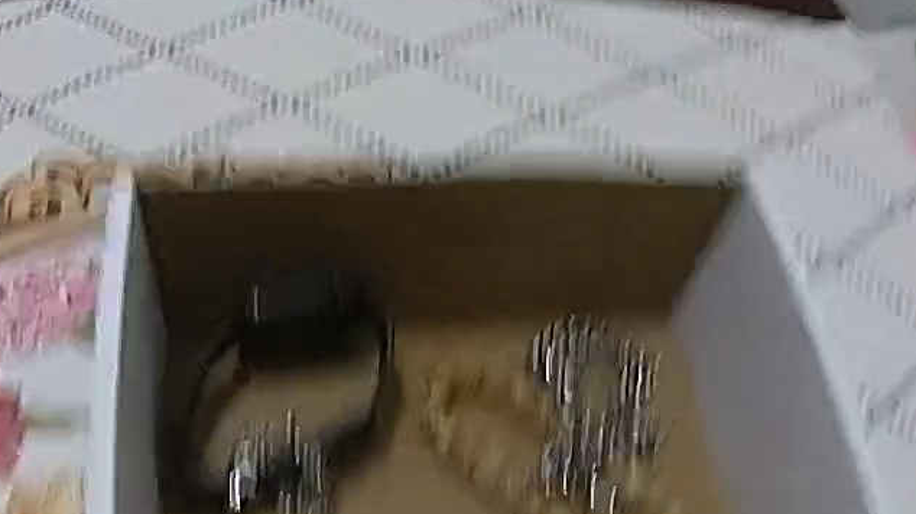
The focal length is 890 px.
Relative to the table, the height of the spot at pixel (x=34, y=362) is 0cm.
